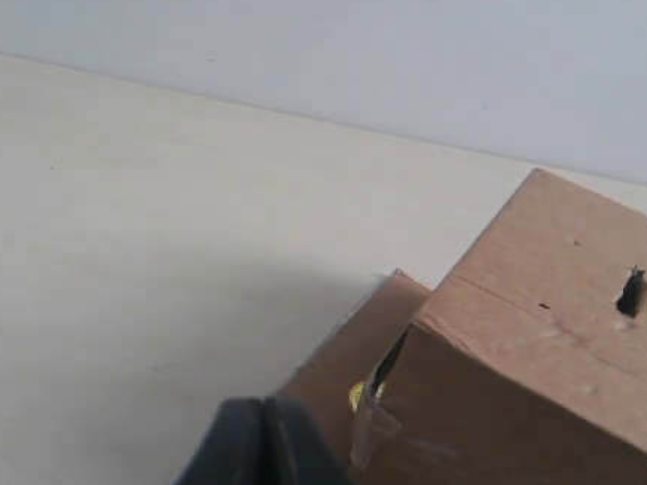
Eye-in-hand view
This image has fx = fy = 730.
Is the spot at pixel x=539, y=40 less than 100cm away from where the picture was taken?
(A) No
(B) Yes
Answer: (B)
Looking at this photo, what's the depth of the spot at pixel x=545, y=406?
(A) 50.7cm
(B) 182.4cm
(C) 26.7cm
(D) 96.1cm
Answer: (C)
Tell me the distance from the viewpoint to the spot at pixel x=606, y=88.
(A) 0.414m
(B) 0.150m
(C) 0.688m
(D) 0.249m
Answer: (C)
